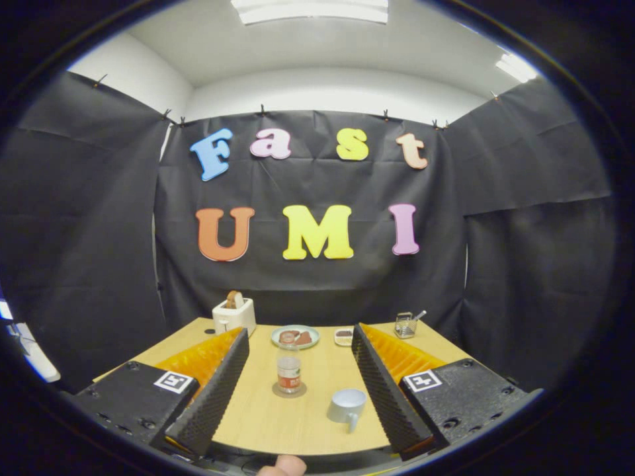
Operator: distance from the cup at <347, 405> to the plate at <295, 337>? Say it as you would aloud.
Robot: twenty inches
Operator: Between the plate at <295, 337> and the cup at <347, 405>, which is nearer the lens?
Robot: the cup
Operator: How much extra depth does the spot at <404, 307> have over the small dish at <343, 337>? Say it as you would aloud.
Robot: eleven inches
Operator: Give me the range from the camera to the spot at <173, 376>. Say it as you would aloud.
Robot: two inches
